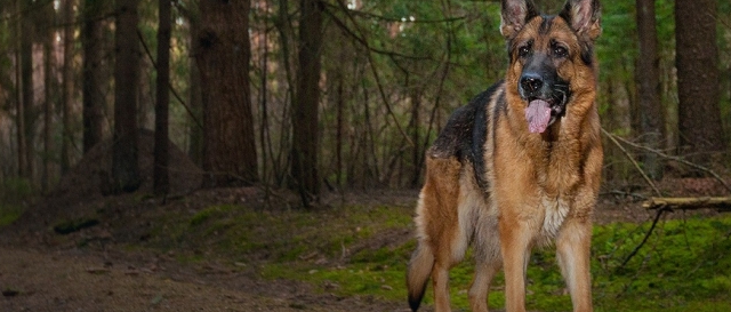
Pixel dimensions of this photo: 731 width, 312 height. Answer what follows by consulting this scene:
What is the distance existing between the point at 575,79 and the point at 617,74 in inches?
515

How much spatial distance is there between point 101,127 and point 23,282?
14077 millimetres

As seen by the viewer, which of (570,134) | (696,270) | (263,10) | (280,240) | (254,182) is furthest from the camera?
(263,10)

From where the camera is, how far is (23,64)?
82.6 ft

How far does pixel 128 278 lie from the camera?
10.4 meters

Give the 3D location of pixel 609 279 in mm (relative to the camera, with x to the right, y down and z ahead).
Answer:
(2201, 1113, 9363)

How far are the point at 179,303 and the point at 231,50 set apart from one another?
8.05 meters

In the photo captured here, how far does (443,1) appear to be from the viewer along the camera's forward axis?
13.6 metres

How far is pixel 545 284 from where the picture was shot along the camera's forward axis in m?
9.76

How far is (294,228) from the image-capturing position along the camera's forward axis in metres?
13.6

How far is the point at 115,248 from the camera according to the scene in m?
14.9

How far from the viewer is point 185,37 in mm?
22609

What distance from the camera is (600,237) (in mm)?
10133

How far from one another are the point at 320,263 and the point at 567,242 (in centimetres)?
606

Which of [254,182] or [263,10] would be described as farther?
[263,10]

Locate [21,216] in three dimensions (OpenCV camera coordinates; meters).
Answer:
(-7.10, 1.25, 21.05)

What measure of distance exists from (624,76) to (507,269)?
13070mm

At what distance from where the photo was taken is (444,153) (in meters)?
7.36

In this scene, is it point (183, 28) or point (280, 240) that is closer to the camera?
point (280, 240)

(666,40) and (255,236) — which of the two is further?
(666,40)

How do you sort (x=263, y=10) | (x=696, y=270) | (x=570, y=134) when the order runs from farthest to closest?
1. (x=263, y=10)
2. (x=696, y=270)
3. (x=570, y=134)

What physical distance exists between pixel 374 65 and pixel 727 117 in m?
9.44

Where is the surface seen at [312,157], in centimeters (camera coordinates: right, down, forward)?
(-74, 2, 1427)
